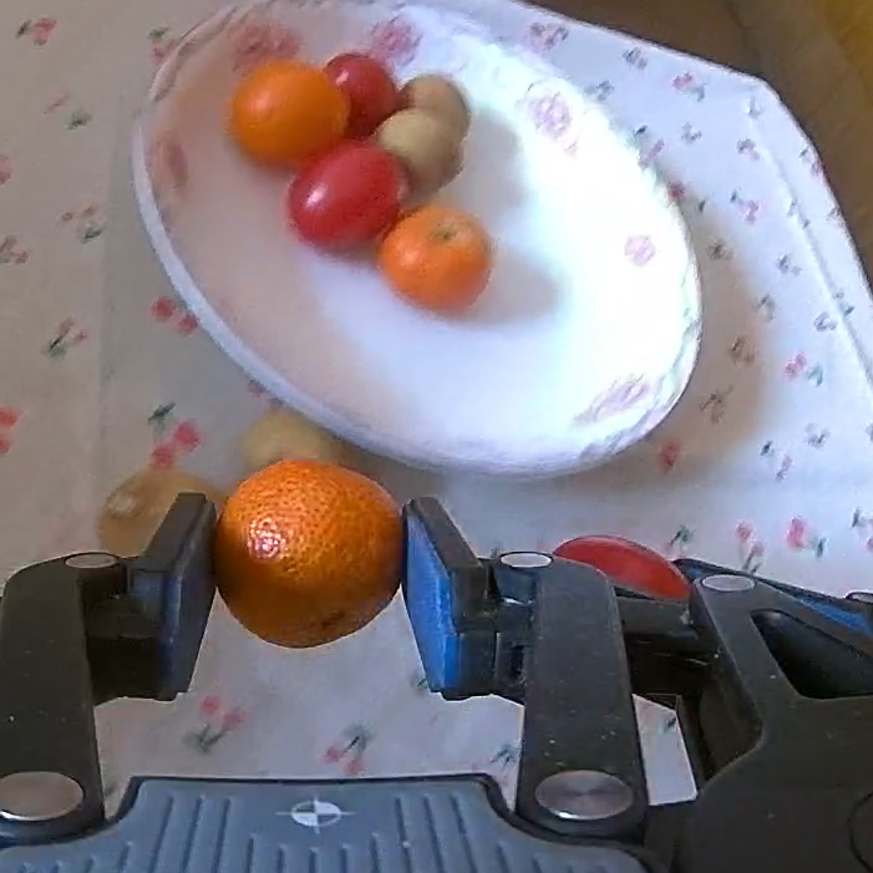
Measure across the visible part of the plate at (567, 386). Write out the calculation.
True span ~ 18.2 cm
Edge pixels: (153, 81), (684, 392)
Apparent span = sqrt((684 - 153)**2 + (392 - 81)**2) = 615 px
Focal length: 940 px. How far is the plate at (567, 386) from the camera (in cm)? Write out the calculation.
Distance = focal length * true span / apparent span = 940 * 18.2 / 615 = 27.8 cm
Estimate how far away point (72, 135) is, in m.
0.288
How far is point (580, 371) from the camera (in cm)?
28.5
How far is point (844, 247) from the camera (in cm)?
39.7
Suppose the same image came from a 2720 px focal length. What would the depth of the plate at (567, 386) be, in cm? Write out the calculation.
Distance = focal length * true span / apparent span = 2720 * 18.2 / 615 = 80.5 cm
